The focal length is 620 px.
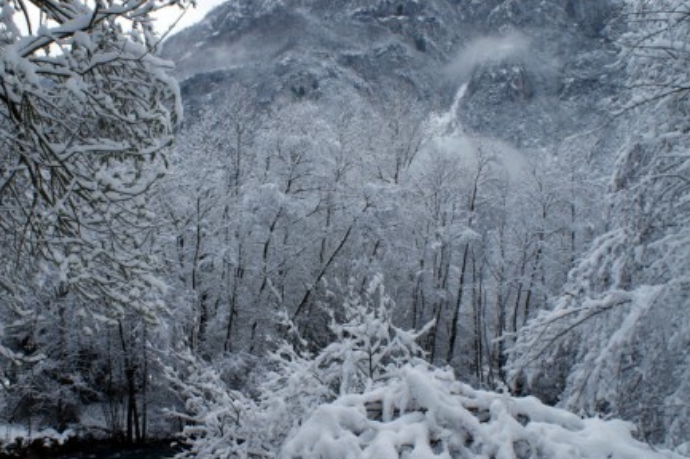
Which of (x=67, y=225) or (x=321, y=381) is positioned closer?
(x=67, y=225)

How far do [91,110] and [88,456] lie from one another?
17.7m

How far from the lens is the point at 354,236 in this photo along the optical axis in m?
26.6

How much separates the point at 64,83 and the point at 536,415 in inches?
133

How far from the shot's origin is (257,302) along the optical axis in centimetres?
2487

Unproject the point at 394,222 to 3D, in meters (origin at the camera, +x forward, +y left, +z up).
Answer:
(26.53, -2.05, 0.28)

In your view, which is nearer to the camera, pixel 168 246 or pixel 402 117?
pixel 168 246

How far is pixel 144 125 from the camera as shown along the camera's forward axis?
14.4 ft

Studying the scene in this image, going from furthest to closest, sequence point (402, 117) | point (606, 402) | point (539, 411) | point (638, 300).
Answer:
1. point (402, 117)
2. point (606, 402)
3. point (638, 300)
4. point (539, 411)

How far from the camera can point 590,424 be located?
11.7 feet

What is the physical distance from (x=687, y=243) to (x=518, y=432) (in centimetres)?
453

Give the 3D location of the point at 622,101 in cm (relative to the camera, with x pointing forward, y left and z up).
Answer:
(775, -327, 151)

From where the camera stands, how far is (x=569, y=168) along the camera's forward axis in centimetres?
2993

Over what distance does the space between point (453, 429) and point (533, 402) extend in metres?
0.60

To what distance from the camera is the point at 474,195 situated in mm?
29164

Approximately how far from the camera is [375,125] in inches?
1210

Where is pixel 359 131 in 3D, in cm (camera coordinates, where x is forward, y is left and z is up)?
(2856, -60, 443)

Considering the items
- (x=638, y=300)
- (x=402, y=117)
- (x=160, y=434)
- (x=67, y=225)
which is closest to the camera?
(x=67, y=225)

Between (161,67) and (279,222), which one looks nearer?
(161,67)

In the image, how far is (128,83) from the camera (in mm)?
4482

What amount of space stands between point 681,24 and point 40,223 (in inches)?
259

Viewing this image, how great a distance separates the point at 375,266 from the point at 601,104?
1794 cm

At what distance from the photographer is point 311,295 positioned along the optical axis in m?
25.3
